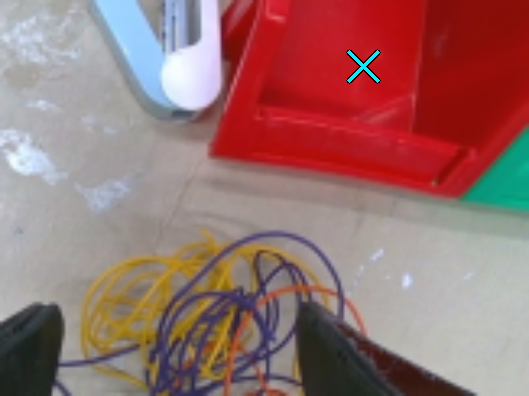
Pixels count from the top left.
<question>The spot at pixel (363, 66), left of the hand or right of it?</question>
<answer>right</answer>
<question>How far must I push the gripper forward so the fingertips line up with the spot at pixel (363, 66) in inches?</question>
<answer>6.0 inches</answer>
